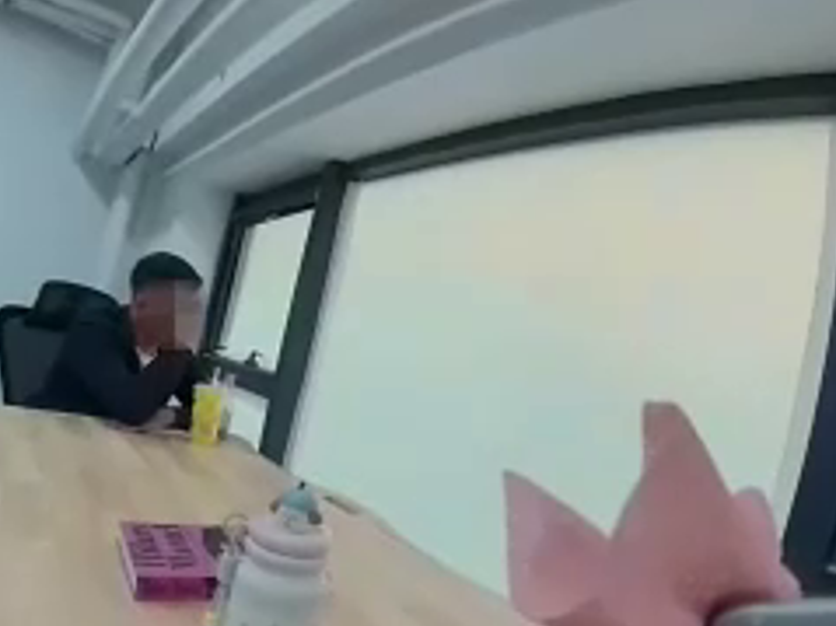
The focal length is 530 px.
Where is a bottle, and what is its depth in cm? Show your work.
Location: (274, 589)
Edges: (225, 587), (327, 587)
Apparent size = 327 − 225 = 102 px
Real size ≈ 7.8 cm
Depth = focal length × real size ÷ apparent size = 530 × 7.8 ÷ 102 = 40.5 cm
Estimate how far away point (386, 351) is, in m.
1.642
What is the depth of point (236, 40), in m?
1.509
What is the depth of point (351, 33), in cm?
142.3
